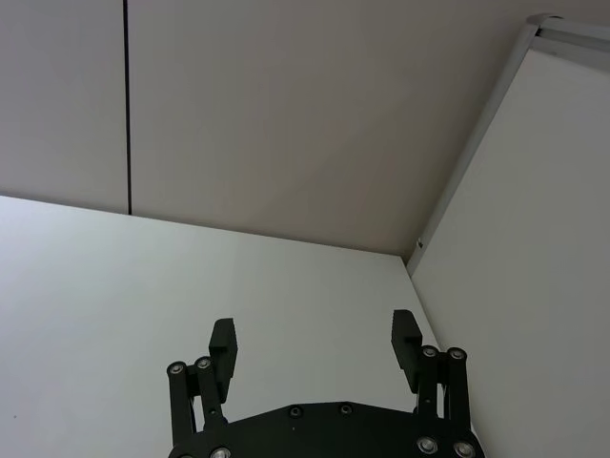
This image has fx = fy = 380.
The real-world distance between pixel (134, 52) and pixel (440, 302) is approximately 475 millimetres.
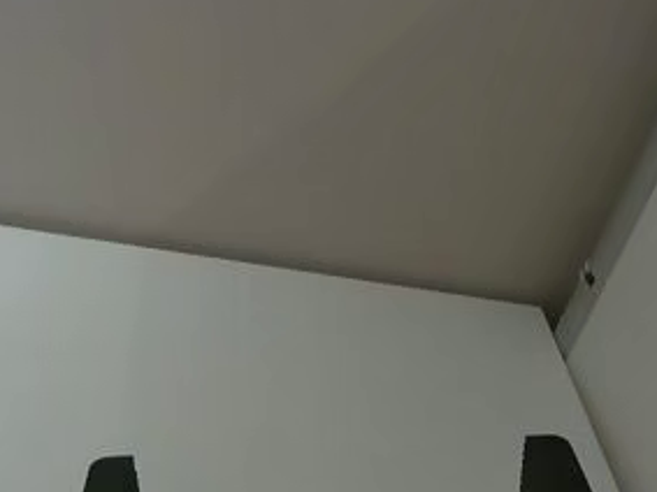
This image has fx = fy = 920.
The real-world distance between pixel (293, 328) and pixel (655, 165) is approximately 221 millimetres.
